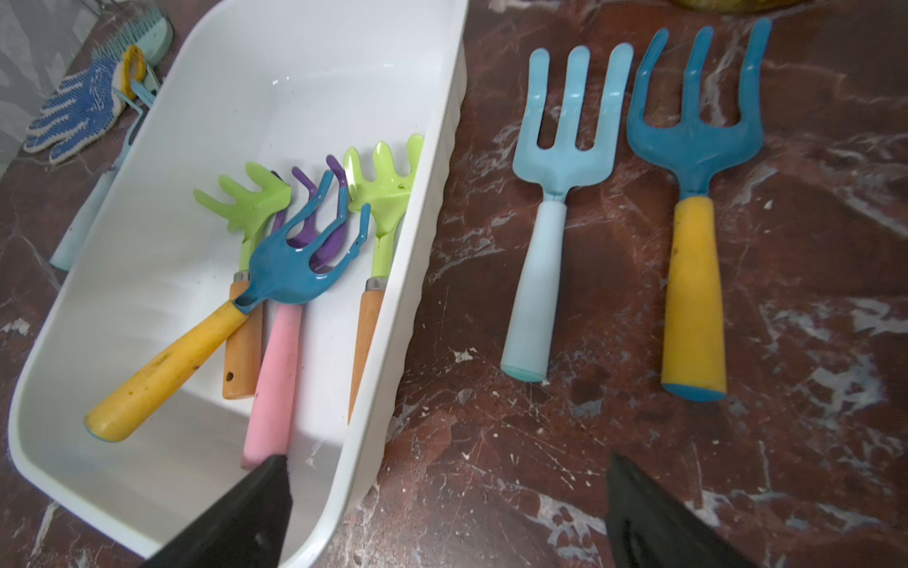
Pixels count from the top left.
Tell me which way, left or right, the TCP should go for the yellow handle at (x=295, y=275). left
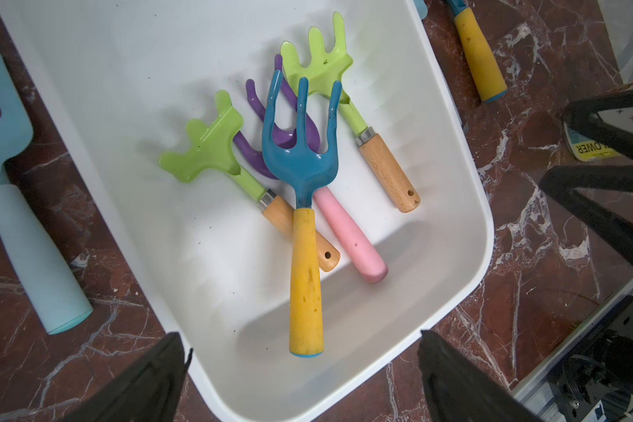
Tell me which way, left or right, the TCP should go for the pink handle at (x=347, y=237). right
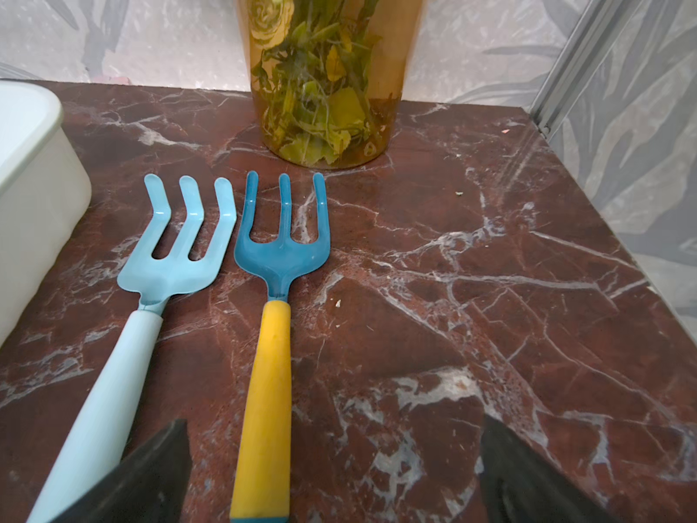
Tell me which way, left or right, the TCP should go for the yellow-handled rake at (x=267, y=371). left
